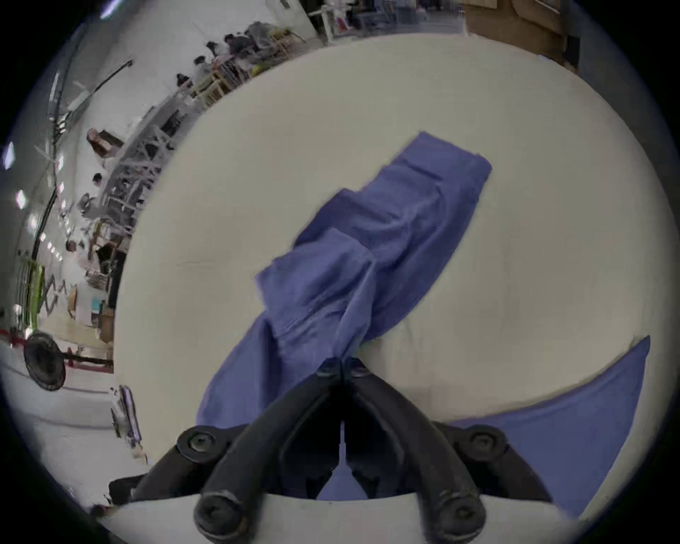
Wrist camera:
Distance of point (183, 155) from the lens, in inches?
approx. 20.5 inches
